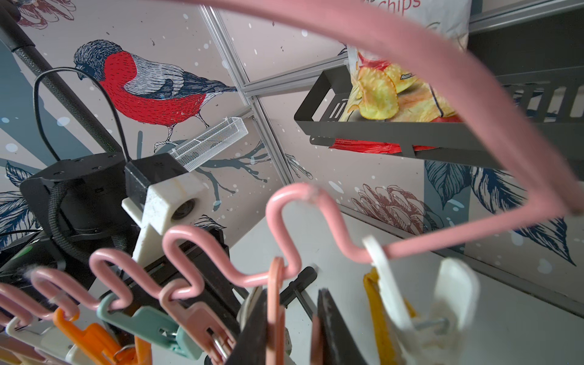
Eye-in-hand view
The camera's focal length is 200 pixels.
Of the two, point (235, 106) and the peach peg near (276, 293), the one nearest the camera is the peach peg near (276, 293).
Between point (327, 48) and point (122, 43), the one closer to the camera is point (327, 48).
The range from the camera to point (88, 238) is 18.6 centimeters.
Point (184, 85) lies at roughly 63.0 centimeters from the camera.
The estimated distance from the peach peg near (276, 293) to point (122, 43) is 72.9 centimeters.
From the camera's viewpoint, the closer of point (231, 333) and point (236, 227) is point (231, 333).
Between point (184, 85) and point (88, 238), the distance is 56.9 centimeters.
